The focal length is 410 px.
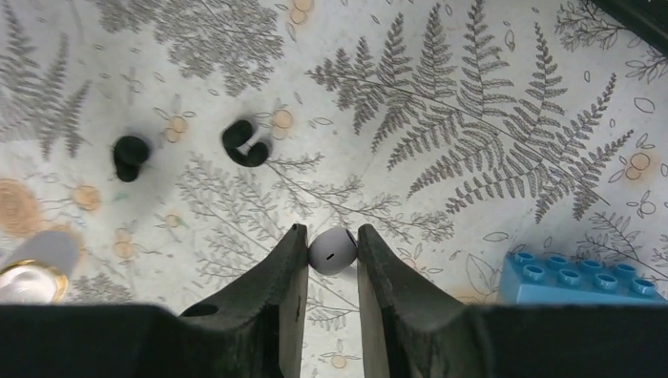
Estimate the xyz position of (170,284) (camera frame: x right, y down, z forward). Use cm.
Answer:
(-10.3, 6.0, 26.1)

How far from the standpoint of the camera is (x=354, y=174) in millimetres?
222

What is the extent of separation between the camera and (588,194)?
0.671ft

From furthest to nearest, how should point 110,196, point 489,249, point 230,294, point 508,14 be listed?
point 110,196
point 489,249
point 508,14
point 230,294

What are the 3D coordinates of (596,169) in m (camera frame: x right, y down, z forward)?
(0.129, -0.010, 0.201)

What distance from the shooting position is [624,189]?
201 mm

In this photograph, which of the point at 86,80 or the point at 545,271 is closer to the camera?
the point at 545,271

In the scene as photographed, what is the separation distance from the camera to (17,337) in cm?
3.2

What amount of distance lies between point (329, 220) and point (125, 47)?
5.83 inches

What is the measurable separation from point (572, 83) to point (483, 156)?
2.06 inches

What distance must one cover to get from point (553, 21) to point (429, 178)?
93 millimetres

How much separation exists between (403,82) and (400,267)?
0.130m

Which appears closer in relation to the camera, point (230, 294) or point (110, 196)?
point (230, 294)

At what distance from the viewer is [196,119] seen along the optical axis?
22.9 centimetres

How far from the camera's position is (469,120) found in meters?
0.205

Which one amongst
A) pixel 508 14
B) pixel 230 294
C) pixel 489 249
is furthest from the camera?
pixel 489 249

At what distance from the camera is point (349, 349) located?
0.251 meters

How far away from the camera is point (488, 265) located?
8.77 inches

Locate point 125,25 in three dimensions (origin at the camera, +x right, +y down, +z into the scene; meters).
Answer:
(-0.113, -0.089, 0.222)

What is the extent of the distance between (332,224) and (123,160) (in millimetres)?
124

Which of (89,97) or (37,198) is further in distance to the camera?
(37,198)

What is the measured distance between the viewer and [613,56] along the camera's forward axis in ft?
0.614

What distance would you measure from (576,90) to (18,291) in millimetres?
256
